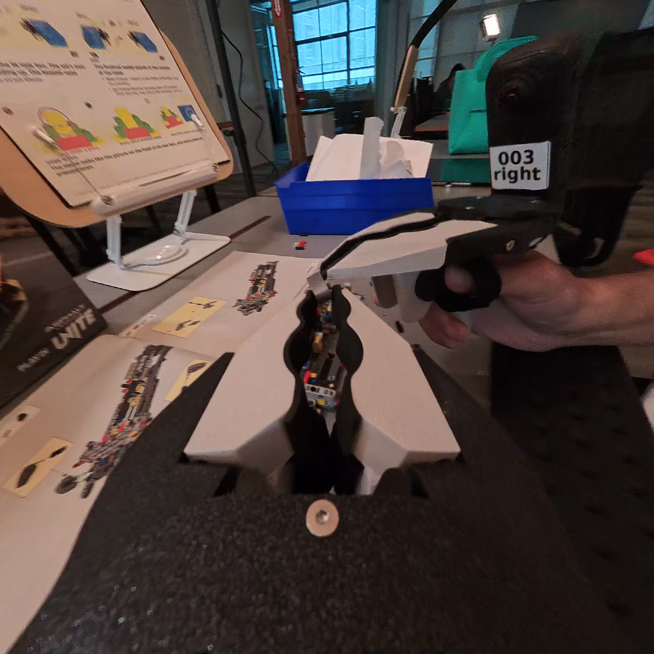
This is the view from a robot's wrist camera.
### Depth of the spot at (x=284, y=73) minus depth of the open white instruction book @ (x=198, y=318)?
3.272 meters.

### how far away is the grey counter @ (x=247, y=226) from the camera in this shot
0.638 meters.

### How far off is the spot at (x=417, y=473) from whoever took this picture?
0.061 meters.

